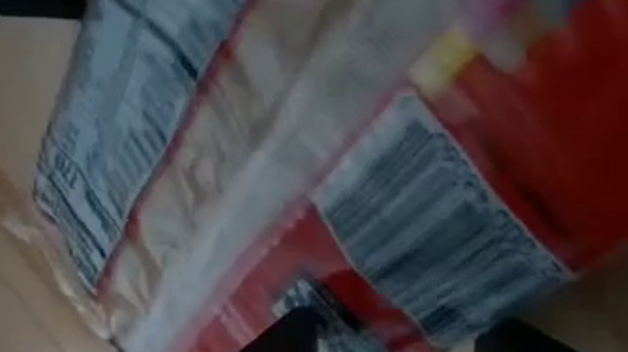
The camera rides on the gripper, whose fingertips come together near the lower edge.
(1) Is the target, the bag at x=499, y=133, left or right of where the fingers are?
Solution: My answer: right.
